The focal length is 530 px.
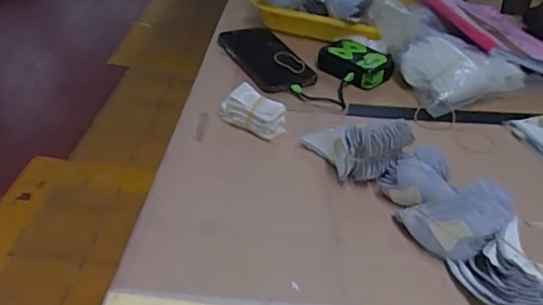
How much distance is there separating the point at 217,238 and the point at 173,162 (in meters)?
0.108

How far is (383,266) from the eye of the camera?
1.510 ft

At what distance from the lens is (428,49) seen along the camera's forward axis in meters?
0.704

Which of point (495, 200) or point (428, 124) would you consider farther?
point (428, 124)

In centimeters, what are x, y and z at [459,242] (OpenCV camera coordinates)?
(15.7, 7.5, 45.0)

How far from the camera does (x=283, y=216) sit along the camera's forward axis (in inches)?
19.92

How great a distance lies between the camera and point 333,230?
498 millimetres

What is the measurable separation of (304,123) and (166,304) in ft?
0.970

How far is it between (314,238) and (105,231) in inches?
40.07

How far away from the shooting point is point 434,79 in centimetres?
66.2

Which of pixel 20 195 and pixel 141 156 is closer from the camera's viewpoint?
pixel 20 195

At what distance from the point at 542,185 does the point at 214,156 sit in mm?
344

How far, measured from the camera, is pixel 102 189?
1509mm

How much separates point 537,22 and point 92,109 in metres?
1.508

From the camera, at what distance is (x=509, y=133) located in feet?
2.080

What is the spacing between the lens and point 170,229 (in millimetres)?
470

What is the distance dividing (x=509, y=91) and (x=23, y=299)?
3.680 ft

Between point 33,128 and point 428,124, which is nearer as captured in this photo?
point 428,124

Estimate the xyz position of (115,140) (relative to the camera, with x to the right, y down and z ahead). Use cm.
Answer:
(-50.6, -3.8, 172.6)

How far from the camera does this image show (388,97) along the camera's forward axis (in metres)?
0.683

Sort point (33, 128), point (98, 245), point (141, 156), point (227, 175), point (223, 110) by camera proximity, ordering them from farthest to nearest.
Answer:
point (33, 128)
point (141, 156)
point (98, 245)
point (223, 110)
point (227, 175)

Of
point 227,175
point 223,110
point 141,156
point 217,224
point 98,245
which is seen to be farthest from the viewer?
point 141,156

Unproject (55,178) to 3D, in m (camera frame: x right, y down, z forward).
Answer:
(-0.619, 0.074, 1.523)
